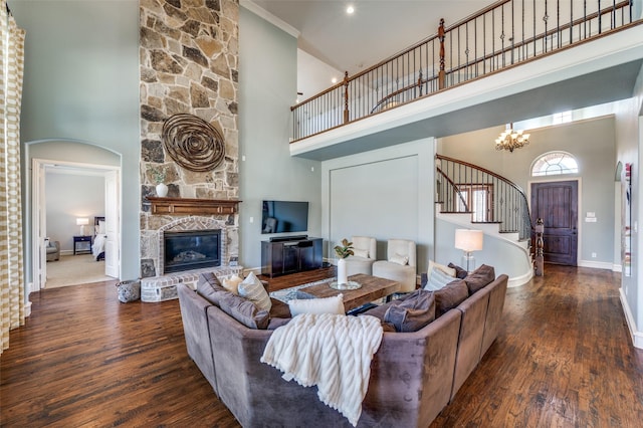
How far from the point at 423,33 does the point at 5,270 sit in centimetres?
820

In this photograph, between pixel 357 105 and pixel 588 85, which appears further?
pixel 357 105

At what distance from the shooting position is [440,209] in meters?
5.39

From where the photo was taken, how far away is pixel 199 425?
1.83m

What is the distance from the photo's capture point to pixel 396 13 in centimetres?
568

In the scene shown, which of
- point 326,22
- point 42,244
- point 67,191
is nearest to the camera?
point 42,244

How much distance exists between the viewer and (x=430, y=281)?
303cm

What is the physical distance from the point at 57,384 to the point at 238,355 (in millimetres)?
1868

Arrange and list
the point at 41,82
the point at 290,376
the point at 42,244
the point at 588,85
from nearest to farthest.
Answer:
1. the point at 290,376
2. the point at 588,85
3. the point at 41,82
4. the point at 42,244

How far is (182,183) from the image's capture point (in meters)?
4.97

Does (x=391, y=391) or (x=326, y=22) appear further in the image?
(x=326, y=22)

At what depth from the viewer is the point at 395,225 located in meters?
6.00

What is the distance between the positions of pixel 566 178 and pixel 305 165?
673 cm

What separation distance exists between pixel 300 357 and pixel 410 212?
476 cm

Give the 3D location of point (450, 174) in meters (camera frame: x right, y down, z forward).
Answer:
(3.68, -1.13, 7.81)

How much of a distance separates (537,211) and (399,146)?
189 inches

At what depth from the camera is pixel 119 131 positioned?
4.46 metres

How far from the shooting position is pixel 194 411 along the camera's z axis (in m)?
1.96

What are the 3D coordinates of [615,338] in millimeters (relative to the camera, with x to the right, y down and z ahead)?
(3310, 1398, 3084)

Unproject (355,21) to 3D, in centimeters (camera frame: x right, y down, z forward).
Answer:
(74, -423, 602)

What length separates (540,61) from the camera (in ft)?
10.3

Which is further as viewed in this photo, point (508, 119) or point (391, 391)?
point (508, 119)

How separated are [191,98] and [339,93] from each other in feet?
17.4
